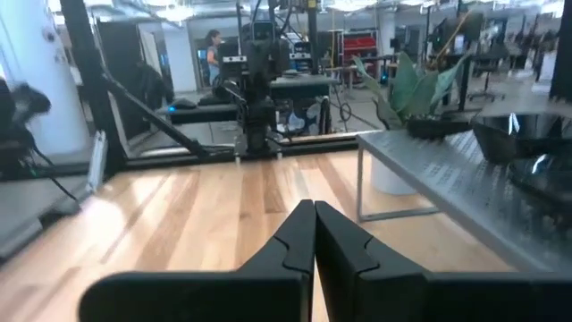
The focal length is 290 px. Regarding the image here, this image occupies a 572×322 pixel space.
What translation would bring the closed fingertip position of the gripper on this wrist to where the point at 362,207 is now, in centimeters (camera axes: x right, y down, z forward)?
(11.5, 5.5, 37.9)

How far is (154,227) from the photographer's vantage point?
467 mm

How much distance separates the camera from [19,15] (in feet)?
8.977

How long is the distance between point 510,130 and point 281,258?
0.320 meters

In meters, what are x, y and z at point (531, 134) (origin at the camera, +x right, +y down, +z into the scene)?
(0.235, -0.028, 0.277)

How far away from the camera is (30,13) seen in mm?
2803

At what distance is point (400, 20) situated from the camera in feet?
11.810

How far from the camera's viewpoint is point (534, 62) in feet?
13.446

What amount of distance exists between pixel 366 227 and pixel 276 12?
511 mm

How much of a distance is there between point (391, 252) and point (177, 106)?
123.4 cm

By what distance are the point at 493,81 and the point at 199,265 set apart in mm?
5150

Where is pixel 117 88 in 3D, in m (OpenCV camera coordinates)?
(-0.395, -0.172, 0.665)

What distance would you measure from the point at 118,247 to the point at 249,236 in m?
0.193

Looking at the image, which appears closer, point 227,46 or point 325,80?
point 227,46

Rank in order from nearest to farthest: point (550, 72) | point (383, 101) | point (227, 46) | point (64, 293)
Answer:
point (64, 293)
point (383, 101)
point (227, 46)
point (550, 72)

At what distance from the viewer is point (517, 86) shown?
417.3cm

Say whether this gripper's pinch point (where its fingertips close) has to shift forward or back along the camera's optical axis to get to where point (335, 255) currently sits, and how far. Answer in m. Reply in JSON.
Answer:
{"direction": "back", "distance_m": 0.036}

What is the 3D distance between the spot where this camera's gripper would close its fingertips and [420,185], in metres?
0.175

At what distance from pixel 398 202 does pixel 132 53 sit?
305.8cm

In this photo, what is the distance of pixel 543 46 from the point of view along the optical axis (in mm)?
4022

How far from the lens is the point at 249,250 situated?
39.6 centimetres

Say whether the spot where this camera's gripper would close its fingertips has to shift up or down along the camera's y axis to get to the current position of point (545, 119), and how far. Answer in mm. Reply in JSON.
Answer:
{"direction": "up", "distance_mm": 62}

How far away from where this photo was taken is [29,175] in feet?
2.351

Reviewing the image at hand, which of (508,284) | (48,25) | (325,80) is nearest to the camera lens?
(508,284)

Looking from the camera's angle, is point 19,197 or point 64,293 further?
point 19,197

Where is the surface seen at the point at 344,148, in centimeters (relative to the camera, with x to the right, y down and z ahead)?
(15.3, -4.2, 78.9)
